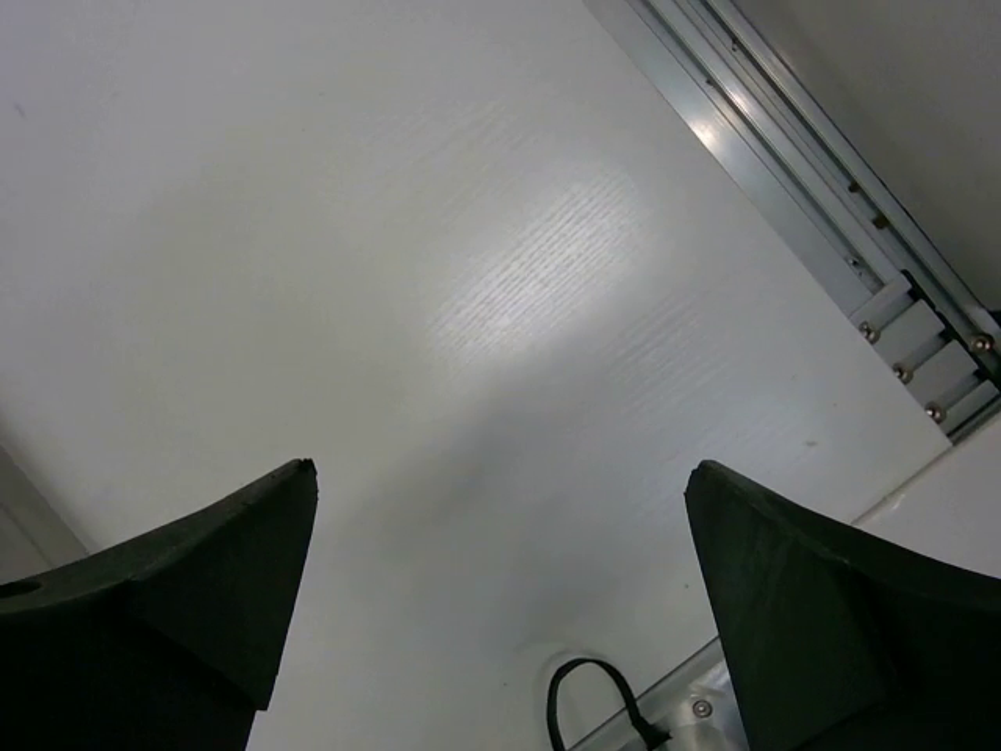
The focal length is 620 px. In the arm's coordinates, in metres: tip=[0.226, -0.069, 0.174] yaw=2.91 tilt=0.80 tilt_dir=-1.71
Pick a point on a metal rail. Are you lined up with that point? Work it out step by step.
Metal rail: at (798, 188)
Spot straight below the gripper: (535, 403)
Error right in the image ≈ 0.142 m
Error up in the image ≈ 0.116 m
Image right, in the arm's axes = (cos(yaw), sin(yaw)) = (cos(2.91), sin(2.91)) = (-0.973, 0.230)
Image up, in the arm's axes = (-sin(yaw), cos(yaw)) = (-0.230, -0.973)
Move = error right × image right + error up × image up = 0.142 × (-0.973, 0.230) + 0.116 × (-0.230, -0.973) = (-0.165, -0.080) m
Target = tip + move = (0.226, -0.069) + (-0.165, -0.080) = (0.061, -0.149) m
Length of the move = √((-0.165)² + (-0.080)²) = 0.183 m
Lined up (within 0.02 m)? 0.183 ≥ 0.02, so no
